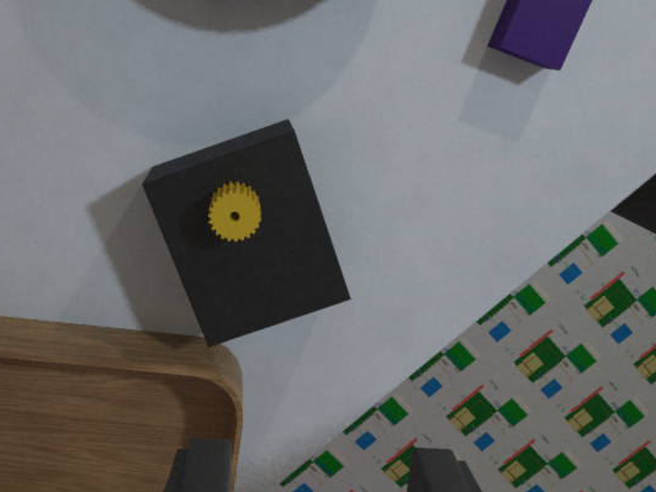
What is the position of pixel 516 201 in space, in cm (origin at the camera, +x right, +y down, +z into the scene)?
(12.6, -3.0, 48.9)

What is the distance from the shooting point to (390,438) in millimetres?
1304

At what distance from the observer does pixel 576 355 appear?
1.298 m

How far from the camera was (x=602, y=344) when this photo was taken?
4.256 feet

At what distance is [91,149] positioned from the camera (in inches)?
17.47

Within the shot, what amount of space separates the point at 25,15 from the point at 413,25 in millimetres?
238

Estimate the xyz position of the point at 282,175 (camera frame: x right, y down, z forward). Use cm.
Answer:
(-2.6, -4.1, 40.7)

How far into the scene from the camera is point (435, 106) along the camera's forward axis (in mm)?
463

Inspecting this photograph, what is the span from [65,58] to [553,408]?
44.86 inches

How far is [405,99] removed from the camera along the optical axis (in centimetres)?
45.9

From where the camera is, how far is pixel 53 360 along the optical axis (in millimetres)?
428

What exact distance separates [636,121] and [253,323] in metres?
0.284

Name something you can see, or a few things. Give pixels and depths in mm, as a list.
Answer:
- gear (234,220): 390 mm
- box (259,264): 422 mm
- bin (47,424): 493 mm
- block (544,10): 430 mm

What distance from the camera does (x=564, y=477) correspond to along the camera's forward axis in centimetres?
137.2
